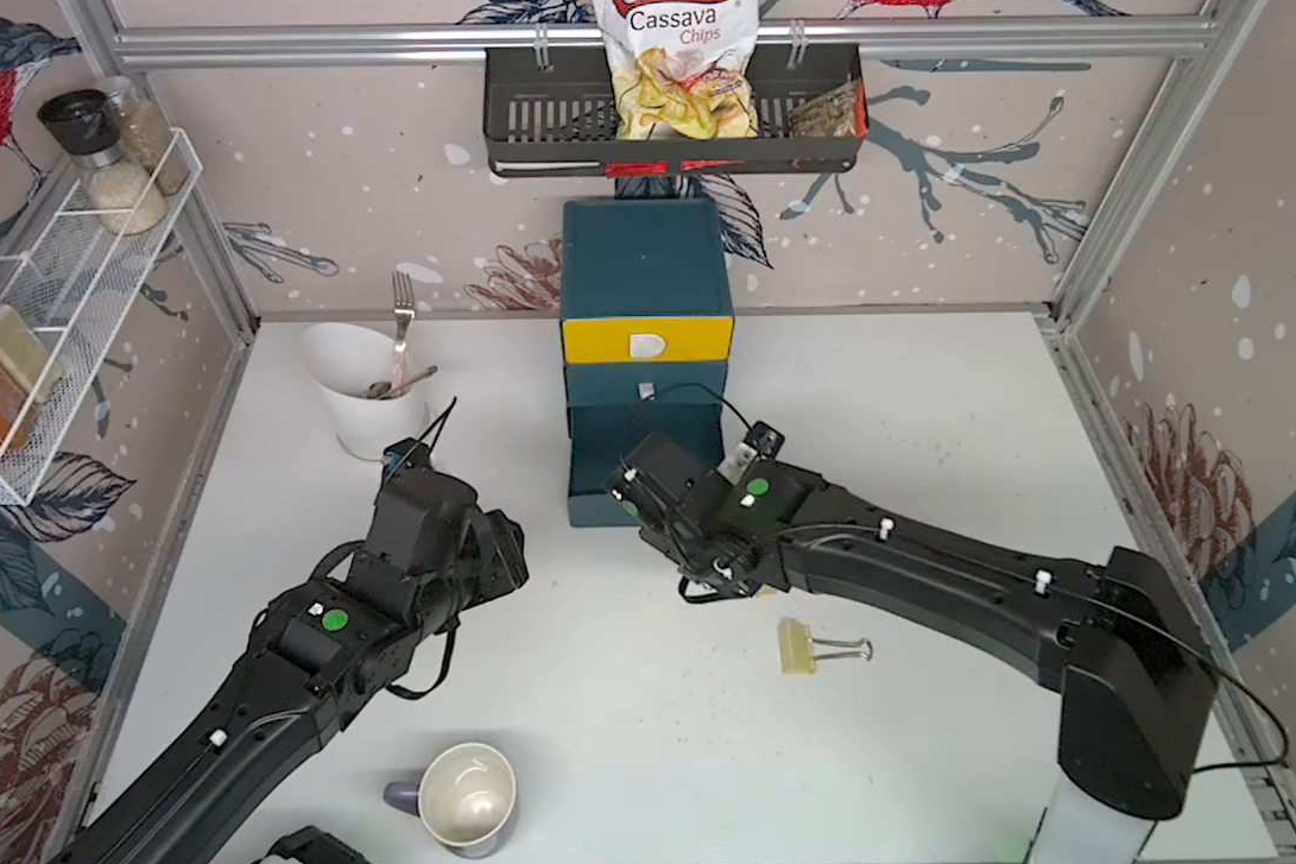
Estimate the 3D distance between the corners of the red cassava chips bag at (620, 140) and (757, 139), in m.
0.14
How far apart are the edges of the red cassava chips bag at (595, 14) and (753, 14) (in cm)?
15.5
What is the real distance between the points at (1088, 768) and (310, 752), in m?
0.45
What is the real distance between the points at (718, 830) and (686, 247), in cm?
60.2
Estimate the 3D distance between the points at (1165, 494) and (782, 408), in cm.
47.6
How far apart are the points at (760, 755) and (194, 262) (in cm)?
93.7
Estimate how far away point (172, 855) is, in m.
0.44
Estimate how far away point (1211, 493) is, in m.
0.99
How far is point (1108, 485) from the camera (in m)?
1.05
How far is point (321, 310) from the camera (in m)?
1.27
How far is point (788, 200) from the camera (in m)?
1.16
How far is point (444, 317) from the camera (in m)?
1.25
